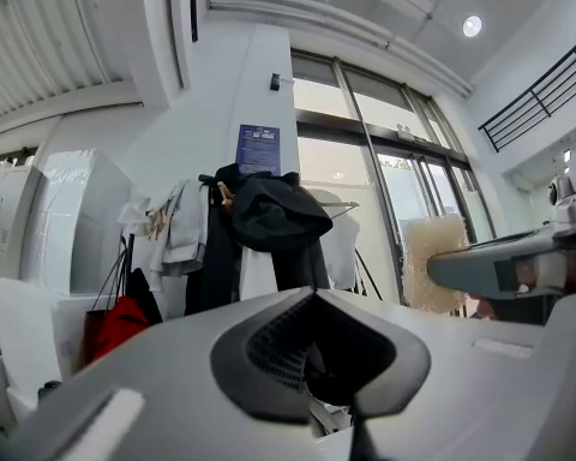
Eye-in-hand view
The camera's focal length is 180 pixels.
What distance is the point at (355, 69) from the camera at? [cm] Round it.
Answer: 248 centimeters.
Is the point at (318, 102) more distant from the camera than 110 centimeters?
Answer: Yes.
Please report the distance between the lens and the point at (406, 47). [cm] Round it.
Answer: 196 centimeters.
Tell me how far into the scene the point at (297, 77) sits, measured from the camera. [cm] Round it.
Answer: 203 centimeters.
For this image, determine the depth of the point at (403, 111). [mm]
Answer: 2399 millimeters.
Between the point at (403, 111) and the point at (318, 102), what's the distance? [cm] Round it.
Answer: 183 centimeters.
